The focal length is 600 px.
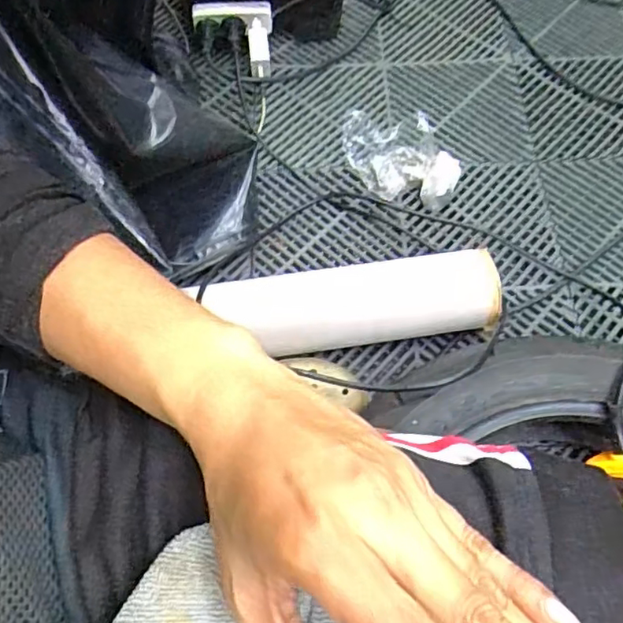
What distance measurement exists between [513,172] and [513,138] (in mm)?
55

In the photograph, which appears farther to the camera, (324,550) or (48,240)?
(48,240)

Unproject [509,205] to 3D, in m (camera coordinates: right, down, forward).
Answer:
(0.248, -0.133, 0.743)

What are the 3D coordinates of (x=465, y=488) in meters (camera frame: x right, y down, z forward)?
(0.070, 0.080, 0.270)

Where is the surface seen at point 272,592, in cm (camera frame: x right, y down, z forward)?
(-1.4, 9.8, 20.9)

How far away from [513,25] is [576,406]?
58.1 cm

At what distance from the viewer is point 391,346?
0.684 m

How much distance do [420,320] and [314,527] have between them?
0.448 m

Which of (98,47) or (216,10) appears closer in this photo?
(98,47)

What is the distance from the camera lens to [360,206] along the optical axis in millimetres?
752

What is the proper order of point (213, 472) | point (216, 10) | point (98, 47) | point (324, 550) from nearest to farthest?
1. point (324, 550)
2. point (213, 472)
3. point (98, 47)
4. point (216, 10)

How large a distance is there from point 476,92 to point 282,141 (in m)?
0.270

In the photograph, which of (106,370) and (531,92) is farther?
(531,92)

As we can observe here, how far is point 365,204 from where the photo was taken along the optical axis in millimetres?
751

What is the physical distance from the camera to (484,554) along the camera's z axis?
209mm

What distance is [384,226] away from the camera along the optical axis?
739mm

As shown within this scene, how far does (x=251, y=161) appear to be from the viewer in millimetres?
688

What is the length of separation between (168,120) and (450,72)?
42.6 cm

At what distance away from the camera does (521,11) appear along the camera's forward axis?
839mm

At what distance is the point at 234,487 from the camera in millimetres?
216

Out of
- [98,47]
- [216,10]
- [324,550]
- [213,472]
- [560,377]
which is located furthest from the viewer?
[216,10]

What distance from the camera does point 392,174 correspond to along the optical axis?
2.436 feet

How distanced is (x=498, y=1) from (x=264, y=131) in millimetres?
388
